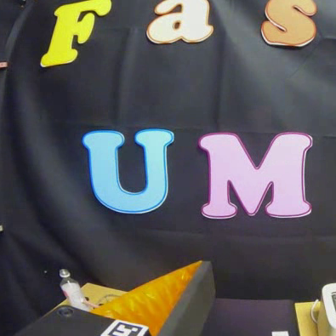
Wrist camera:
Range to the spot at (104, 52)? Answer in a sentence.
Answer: The camera is 95.9 cm from the spot at (104, 52).
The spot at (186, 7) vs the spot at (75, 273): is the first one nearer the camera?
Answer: yes
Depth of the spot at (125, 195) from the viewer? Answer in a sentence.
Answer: The spot at (125, 195) sits about 97.2 cm away.
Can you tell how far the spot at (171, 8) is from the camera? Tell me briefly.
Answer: Estimated at 89.4 cm.
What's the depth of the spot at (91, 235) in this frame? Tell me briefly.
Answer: 101.2 cm.
